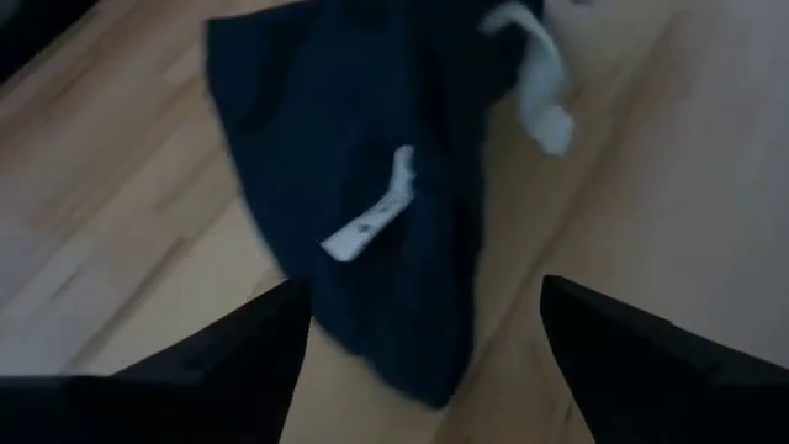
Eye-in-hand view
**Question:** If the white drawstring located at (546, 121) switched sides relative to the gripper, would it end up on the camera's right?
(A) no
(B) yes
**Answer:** A

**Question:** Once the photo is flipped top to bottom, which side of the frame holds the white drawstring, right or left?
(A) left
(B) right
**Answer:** B

